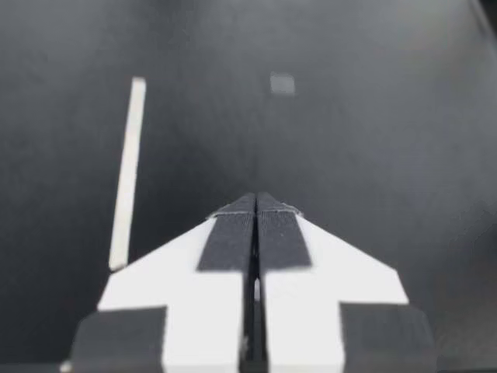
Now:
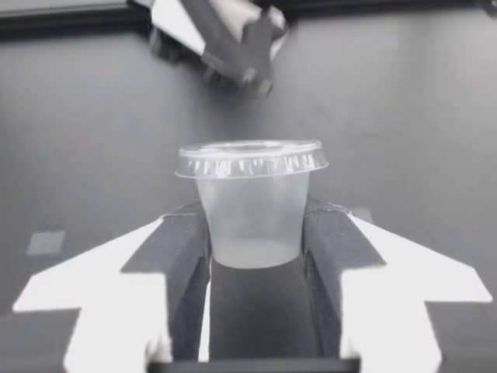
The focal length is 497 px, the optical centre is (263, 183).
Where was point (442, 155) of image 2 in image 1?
[361, 39]
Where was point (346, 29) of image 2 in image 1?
out of view
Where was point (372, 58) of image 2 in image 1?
out of view
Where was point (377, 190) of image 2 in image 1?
[300, 59]
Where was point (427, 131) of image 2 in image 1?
[353, 16]
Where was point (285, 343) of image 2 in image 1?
[202, 171]
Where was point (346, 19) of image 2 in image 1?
out of view
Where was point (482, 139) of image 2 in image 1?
[398, 32]
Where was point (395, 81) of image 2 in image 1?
out of view
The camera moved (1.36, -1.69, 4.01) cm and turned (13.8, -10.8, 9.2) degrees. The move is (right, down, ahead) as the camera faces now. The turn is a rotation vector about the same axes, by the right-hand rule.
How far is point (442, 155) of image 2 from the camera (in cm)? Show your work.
In image 1: (361, 39)
Lens distortion: small
With the camera's turn undone = (361, 39) rotated by (-13.8, 10.8, -9.2) degrees = (441, 137)
Shift in y = 137 − 155 = -18 px
Pixels from centre = 137 − 183 = -46 px
Depth = (focal length × move down − pixels from centre × move ahead) ÷ shift = (497 × (-1.69) − (-46) × 4.01) ÷ (-18) = (-839.93 − (-184.46)) ÷ (-18) = -655.47 ÷ (-18) = 36.4 cm
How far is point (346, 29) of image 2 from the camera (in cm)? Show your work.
In image 1: out of view, so can't triangulate
Depth by eye ≈ 50.6 cm
